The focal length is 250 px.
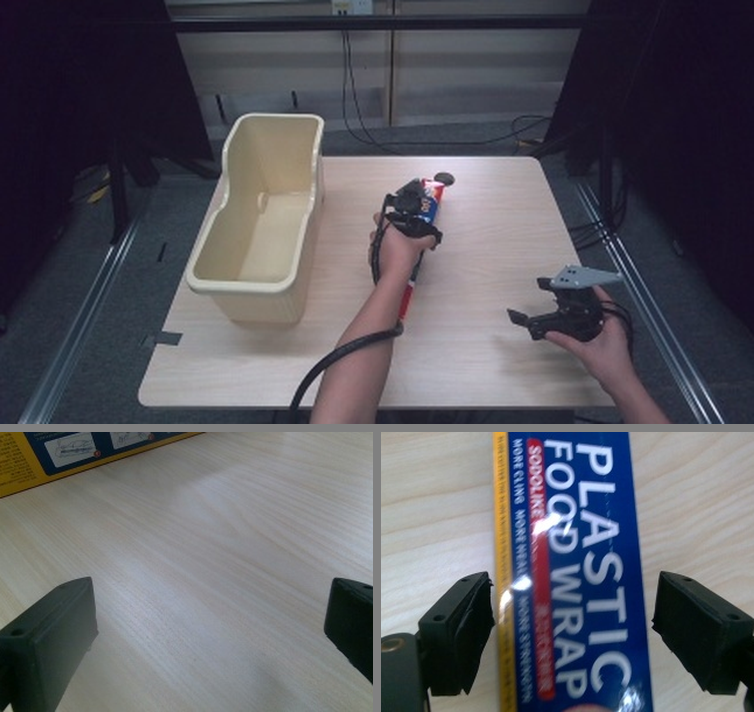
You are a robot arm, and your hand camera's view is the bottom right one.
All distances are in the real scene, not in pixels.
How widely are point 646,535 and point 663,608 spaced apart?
6.6 cm

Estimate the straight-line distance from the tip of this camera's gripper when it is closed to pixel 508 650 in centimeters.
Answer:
3.7

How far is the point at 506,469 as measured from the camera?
0.116 meters

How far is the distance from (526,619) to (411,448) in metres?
0.104

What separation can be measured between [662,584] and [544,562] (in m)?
0.049

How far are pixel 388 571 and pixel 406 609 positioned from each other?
20mm

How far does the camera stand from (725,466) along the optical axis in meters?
0.173

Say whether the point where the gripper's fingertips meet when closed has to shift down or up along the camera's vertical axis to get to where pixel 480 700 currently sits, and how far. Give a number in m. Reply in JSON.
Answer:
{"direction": "down", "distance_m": 0.055}

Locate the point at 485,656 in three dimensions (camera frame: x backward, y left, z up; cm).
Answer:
(-12.1, 4.0, -4.1)

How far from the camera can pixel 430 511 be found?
0.122 meters

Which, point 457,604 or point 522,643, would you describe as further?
point 522,643

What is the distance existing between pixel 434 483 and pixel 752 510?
0.644ft

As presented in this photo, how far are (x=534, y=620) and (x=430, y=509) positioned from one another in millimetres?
77

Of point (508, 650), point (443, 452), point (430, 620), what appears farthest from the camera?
point (443, 452)

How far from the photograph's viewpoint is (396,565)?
11.6 cm

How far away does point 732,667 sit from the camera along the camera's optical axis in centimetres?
7.3

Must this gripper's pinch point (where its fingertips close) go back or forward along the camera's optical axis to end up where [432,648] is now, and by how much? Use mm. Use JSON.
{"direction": "back", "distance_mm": 51}

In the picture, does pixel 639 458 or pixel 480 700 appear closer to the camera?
pixel 480 700

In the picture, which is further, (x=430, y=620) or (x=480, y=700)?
(x=480, y=700)

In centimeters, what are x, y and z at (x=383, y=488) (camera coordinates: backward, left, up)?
(-11.7, 9.0, 4.1)

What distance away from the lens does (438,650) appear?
0.063m

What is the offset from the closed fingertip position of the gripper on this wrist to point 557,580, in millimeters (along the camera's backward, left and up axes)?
(2, 6, 4)

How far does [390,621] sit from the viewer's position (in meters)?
0.113

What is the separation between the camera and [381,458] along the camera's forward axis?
118 mm

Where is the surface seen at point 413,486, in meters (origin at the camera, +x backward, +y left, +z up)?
(-0.121, 0.078, 0.043)

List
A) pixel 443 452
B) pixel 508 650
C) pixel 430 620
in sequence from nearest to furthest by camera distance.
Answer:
1. pixel 430 620
2. pixel 508 650
3. pixel 443 452

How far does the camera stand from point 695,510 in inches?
6.42
